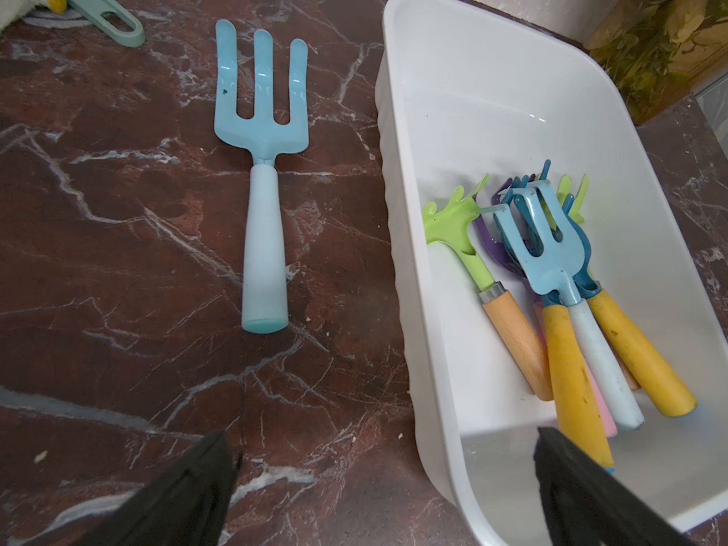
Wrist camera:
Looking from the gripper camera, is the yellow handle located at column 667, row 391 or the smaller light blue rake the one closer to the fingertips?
smaller light blue rake
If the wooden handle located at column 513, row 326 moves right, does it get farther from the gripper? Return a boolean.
True
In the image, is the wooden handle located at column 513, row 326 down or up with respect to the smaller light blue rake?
down
